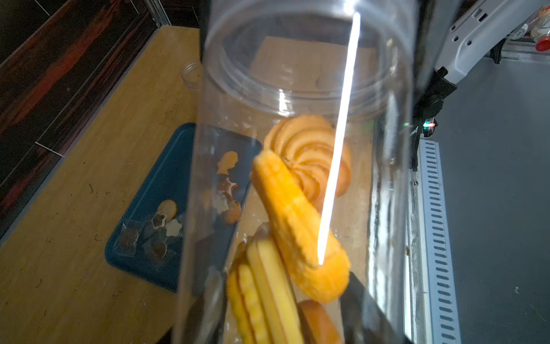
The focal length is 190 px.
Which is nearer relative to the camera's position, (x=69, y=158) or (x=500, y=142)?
(x=500, y=142)

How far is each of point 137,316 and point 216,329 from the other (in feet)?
1.230

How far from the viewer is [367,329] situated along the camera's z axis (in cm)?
6.8

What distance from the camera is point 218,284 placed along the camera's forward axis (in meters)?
0.072

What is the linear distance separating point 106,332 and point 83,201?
0.248 meters

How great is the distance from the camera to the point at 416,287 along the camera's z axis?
315mm

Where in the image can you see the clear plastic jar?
(297, 89)

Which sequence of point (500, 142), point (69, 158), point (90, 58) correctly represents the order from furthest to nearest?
point (90, 58)
point (69, 158)
point (500, 142)

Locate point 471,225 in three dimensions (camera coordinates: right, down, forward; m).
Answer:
(0.341, 0.087, 0.346)

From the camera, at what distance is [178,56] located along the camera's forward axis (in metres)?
0.581

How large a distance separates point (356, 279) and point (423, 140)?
46.0 centimetres

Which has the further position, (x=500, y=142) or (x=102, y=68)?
(x=102, y=68)

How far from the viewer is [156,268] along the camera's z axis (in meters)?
0.343

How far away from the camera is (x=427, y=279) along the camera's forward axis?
12.57 inches

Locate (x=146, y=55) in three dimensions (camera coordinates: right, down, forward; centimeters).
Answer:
(-41.5, -34.2, 59.0)

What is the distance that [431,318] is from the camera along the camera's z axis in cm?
29.7

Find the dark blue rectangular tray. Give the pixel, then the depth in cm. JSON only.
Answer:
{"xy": [139, 214], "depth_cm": 38.4}

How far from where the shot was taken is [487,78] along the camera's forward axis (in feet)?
1.591

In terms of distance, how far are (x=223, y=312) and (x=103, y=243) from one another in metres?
0.449
